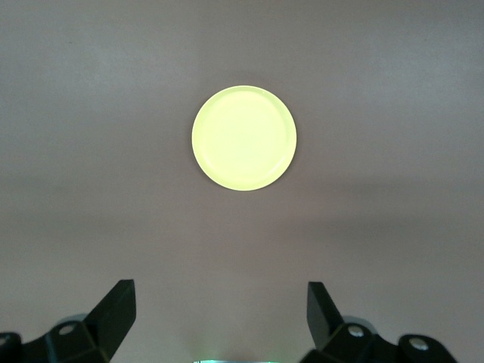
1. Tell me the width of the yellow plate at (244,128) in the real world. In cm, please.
Roughly 18.5 cm.
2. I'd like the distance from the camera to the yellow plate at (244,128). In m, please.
Roughly 0.527 m.
